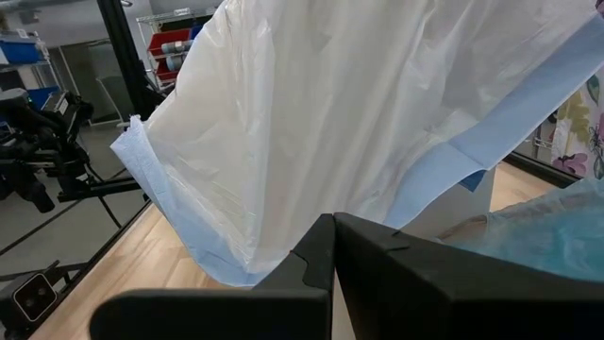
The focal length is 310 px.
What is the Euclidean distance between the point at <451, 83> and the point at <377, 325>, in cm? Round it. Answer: About 14 cm apart.
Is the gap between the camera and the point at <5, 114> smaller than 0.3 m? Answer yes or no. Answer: No.
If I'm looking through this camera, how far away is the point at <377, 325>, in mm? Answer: I'd say 65 mm.
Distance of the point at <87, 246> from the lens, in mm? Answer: I'd estimate 2088 mm.
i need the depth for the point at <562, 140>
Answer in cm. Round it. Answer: 135 cm, roughly.
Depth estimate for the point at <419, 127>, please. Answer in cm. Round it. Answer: That's 15 cm.
